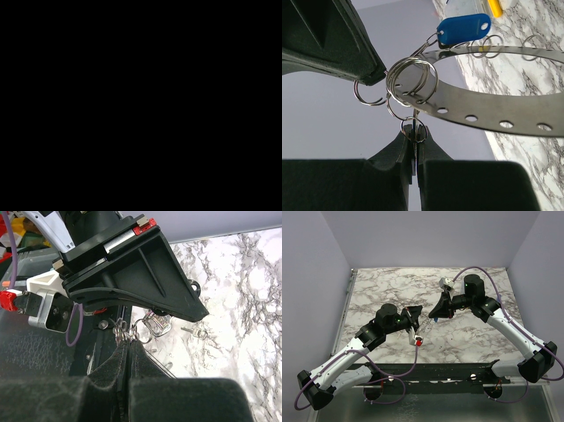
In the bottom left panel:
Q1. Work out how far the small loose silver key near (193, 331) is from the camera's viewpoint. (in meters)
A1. Depth: 0.470 meters.

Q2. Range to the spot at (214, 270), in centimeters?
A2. Depth: 55.5 centimeters.

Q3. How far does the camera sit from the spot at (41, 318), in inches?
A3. Approximately 7.4 inches.

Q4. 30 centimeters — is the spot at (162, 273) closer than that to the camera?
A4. yep

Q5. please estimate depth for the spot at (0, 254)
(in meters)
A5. 1.954 meters.

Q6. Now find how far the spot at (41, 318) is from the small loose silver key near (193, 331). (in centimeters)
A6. About 36.9 centimeters, straight-line.

